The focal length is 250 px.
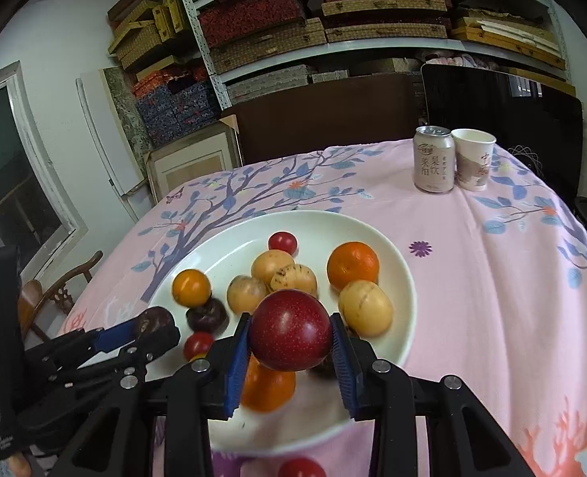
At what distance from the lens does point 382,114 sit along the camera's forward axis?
91.1 cm

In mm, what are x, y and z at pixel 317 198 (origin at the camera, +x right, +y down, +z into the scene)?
(37, -61, 373)

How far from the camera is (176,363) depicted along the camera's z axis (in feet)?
0.613

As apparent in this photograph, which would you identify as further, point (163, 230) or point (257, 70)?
point (257, 70)

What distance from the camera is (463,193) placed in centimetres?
29.8

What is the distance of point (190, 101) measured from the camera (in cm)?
113.0

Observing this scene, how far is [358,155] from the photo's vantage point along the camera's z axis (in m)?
0.463

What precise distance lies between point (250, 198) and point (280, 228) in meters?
0.163

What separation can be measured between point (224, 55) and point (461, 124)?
1.077 metres

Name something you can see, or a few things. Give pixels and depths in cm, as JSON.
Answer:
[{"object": "red plum", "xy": [291, 329], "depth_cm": 9.6}, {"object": "drink can", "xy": [433, 160], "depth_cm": 28.6}, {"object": "pink tablecloth", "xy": [502, 265], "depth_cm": 18.3}, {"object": "paper cup", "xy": [473, 159], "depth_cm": 26.8}]

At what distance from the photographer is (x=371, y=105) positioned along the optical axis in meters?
0.900

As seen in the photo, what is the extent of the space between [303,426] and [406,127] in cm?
110.7

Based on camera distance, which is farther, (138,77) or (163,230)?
(138,77)

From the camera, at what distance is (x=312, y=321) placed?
100 millimetres

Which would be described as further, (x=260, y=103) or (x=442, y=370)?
(x=260, y=103)

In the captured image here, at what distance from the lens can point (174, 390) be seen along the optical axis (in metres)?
0.058

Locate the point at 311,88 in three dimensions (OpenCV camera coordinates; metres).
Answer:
(0.076, -0.657, 0.927)

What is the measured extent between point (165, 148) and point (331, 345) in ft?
4.782
